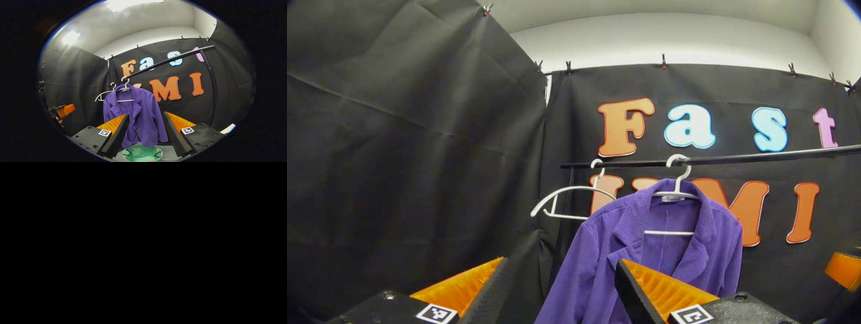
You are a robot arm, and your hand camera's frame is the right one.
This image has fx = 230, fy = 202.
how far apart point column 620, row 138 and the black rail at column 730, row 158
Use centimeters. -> About 68.0 cm
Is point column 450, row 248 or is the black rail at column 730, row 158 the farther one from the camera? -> Point column 450, row 248
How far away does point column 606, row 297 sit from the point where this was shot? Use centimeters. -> About 38.7 cm
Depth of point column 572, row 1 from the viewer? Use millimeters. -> About 1902 mm
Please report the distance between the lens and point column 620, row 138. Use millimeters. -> About 1039 mm
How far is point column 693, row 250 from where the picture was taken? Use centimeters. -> About 39.0 cm
